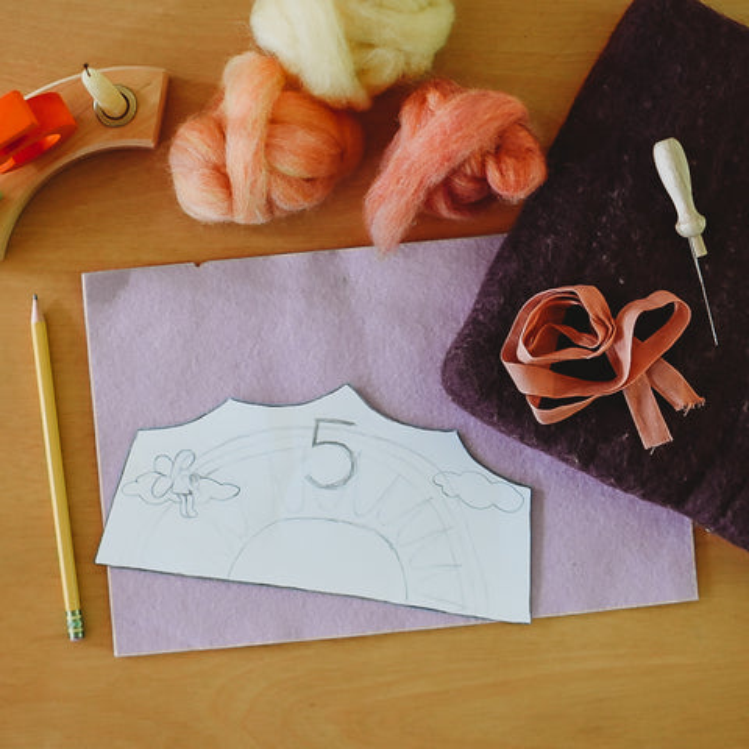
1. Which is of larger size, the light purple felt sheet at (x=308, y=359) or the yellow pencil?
light purple felt sheet
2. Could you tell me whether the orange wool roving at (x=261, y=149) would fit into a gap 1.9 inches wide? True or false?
False
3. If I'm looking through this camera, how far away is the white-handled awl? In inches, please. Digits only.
27.2
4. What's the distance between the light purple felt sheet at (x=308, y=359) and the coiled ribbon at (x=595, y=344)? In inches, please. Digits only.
6.2
